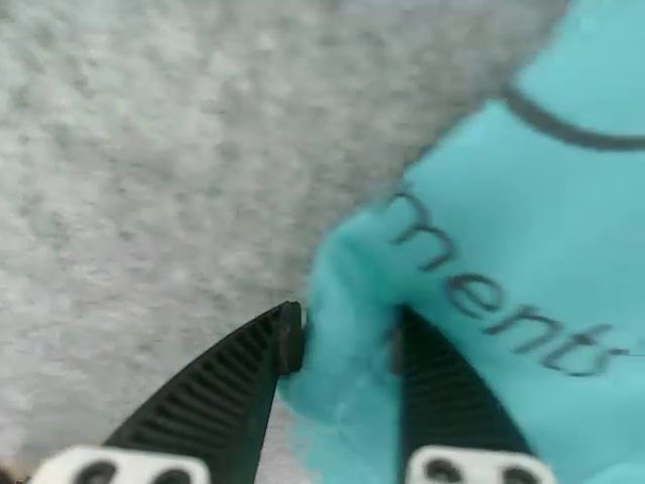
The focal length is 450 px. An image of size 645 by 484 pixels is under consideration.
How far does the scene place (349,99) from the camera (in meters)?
0.096

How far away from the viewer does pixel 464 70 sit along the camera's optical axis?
8.9 cm

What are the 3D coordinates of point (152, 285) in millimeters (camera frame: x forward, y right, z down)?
(137, -54, 13)

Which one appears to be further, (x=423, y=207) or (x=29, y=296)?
(x=29, y=296)

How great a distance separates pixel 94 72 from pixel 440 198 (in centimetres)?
8.4

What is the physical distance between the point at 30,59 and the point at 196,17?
0.044 meters

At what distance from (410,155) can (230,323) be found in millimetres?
76

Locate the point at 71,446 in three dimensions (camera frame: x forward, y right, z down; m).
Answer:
(0.198, -0.114, 0.088)

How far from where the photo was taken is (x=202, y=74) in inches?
3.90

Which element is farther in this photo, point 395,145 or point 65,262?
point 65,262

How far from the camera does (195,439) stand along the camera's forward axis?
3.28 inches

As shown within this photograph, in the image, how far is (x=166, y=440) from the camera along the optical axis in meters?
0.082

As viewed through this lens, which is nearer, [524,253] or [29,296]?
[524,253]

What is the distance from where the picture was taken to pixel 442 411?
0.294 feet

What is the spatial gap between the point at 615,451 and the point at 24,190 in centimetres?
18.4

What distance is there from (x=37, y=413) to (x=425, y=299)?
0.174m

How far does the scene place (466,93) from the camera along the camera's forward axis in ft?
0.299

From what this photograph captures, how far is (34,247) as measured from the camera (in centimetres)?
13.7

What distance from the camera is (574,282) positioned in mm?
106

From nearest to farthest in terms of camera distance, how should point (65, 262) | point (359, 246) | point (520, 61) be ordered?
point (520, 61), point (359, 246), point (65, 262)

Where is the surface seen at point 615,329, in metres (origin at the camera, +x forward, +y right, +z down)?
(0.111, 0.069, 0.021)

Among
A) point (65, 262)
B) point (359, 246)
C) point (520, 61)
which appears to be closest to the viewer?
point (520, 61)

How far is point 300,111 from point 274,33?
1.6 centimetres
